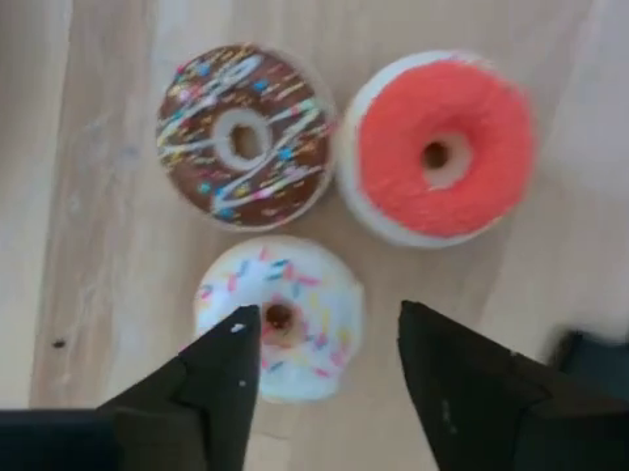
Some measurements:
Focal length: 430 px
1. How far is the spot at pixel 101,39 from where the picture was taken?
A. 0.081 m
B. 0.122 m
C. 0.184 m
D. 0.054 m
B
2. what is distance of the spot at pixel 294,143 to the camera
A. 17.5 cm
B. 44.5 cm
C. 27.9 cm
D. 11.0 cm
D
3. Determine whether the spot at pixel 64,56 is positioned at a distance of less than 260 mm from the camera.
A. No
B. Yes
B
